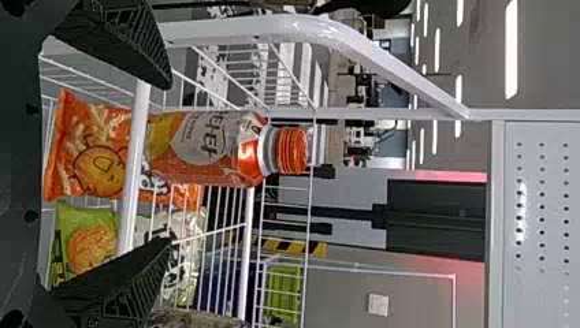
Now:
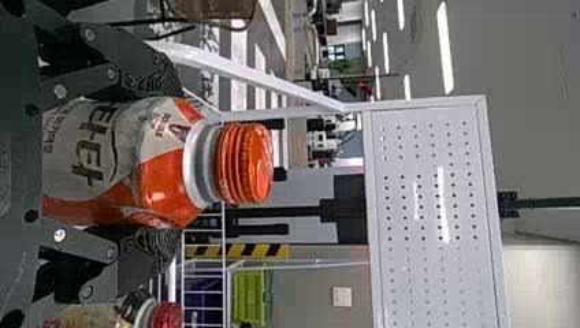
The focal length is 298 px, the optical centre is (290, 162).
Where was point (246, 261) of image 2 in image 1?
[282, 256]
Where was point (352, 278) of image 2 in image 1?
[391, 287]
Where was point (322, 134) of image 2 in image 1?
[360, 131]
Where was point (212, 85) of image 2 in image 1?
[259, 73]
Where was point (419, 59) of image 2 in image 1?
[476, 58]
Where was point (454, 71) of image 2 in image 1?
[519, 74]
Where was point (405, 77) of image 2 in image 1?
[458, 77]
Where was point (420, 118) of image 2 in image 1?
[574, 133]
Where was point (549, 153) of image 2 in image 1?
out of view
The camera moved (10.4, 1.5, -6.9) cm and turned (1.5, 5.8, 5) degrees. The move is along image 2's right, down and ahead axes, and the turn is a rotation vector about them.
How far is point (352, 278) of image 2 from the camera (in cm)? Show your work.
In image 1: (391, 287)
Lens distortion: small
Without the rotation = (391, 287) rotated by (-1.5, -5.8, -5) degrees = (370, 284)
Parallax in x = 370 − 352 = 18 px
Pixels from centre = 370 − 290 = 80 px
Depth = (focal length × move right − pixels from centre × move ahead) / parallax = (298 × 10.4 − 80 × (-6.9)) / 18 = (3099.2 − (-552)) / 18 = 3651.2 / 18 = 202.8 cm
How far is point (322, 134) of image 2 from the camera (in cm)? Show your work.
In image 1: (360, 131)
Lens distortion: small
Without the rotation = (360, 131) rotated by (-1.5, -5.8, -5) degrees = (326, 135)
Parallax in x = 326 − 322 = 4 px, too small to triangulate
Depth by eye ≈ 871.2 cm
